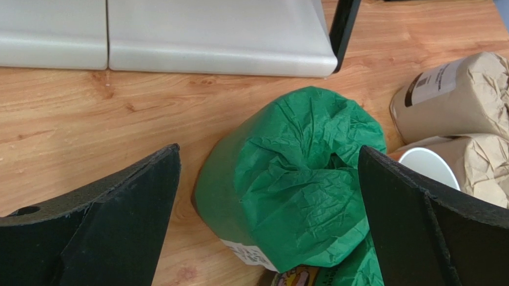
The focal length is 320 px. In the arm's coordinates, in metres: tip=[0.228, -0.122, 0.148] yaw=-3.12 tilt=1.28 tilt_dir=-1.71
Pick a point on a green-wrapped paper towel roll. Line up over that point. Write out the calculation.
Green-wrapped paper towel roll: pixel (279, 203)
Spot straight below the gripper: (240, 166)
Gap right in the picture ~ 0.019 m
Gap up in the picture ~ -0.020 m
Picture right, in the arm's axes = (cos(yaw), sin(yaw)) = (cos(-3.12), sin(-3.12)) = (-1.000, -0.022)
Picture up, in the arm's axes = (-sin(yaw), cos(yaw)) = (0.022, -1.000)
Move = gap right * picture right + gap up * picture up = 0.019 * (-1.000, -0.022) + (-0.020) * (0.022, -1.000) = (-0.019, 0.020) m
New position = tip + move = (0.228, -0.122) + (-0.019, 0.020) = (0.209, -0.102) m
Length of the move = sqrt((-0.019)**2 + 0.020**2) = 0.028 m
Lined up before moving (within 0.02 m)? 0.028 >= 0.02, so no
